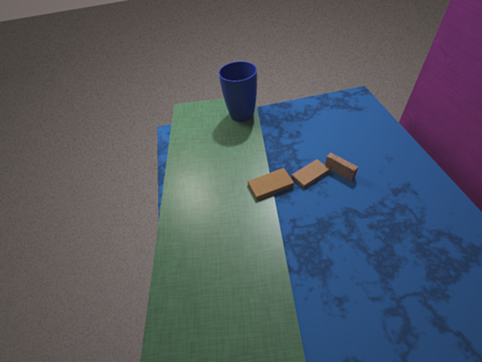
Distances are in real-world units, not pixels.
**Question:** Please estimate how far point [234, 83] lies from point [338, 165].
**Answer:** approx. 28.2 centimeters

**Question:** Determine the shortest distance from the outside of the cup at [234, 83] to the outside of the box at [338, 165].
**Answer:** approx. 22.2 centimeters

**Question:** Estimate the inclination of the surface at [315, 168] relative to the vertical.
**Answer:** approx. 90 deg

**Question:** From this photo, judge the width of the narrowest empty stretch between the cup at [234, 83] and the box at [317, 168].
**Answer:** approx. 20.4 centimeters

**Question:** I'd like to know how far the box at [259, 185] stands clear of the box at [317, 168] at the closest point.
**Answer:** approx. 0.8 centimeters

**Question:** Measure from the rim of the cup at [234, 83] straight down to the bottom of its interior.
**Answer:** approx. 11.9 centimeters

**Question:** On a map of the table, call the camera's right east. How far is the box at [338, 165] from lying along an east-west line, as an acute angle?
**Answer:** approx. 45 deg

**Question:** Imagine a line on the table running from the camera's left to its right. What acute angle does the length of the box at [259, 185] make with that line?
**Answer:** approx. 22 deg

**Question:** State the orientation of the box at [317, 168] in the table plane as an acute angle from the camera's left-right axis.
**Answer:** approx. 34 deg

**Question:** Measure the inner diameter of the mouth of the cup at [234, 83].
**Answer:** approx. 8.2 centimeters

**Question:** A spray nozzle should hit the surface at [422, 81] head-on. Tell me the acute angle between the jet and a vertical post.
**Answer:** approx. 90 deg

